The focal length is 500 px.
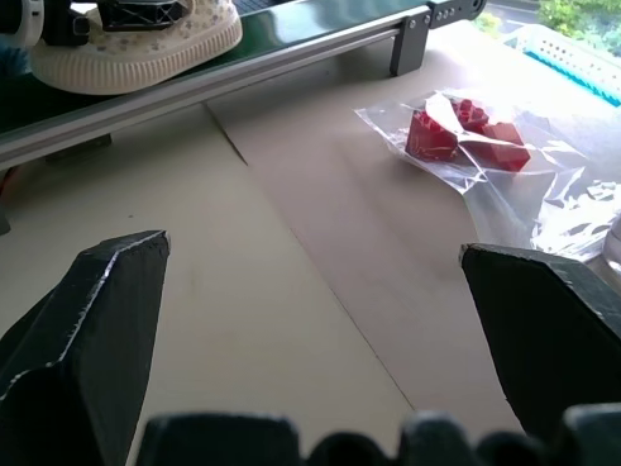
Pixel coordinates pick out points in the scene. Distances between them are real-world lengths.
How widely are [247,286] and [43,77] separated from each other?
199 millimetres

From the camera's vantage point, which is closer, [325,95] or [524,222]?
[524,222]

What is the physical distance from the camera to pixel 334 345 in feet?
0.923

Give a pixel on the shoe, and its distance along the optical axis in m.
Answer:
[163,50], 0.347 m

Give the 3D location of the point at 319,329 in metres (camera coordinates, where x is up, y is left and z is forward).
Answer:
(-0.055, -0.005, 0.288)

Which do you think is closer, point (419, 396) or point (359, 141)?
point (419, 396)

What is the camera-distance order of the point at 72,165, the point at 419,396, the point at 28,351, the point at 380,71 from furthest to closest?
the point at 380,71 → the point at 72,165 → the point at 419,396 → the point at 28,351

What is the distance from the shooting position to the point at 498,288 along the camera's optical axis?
9.1cm

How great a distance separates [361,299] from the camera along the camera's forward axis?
1.008ft

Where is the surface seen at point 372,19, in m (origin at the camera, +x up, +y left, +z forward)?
(0.191, -0.055, 0.448)

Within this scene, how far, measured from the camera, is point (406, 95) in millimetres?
495

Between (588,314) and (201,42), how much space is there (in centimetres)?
35.3

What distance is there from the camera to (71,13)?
12.01 inches

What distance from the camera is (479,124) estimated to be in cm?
38.2

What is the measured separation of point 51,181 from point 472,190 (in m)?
0.313

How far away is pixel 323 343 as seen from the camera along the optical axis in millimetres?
282

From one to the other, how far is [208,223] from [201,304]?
0.074 metres

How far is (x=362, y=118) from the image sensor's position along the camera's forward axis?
1.457 feet
